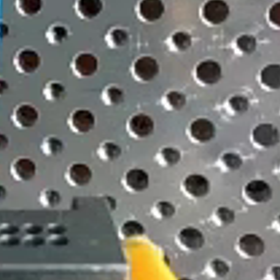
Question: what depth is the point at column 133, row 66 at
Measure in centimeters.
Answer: 27.8 centimeters or so.

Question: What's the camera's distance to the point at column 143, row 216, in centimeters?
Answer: About 29.4 centimeters.

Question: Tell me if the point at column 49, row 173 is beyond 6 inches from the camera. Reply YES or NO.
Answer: YES

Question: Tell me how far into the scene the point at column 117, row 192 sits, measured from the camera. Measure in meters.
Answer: Its depth is about 0.292 meters.

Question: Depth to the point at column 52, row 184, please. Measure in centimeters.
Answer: Looks like 29.2 centimeters.

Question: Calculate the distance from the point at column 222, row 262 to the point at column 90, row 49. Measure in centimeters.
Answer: Estimated: 9.1 centimeters.

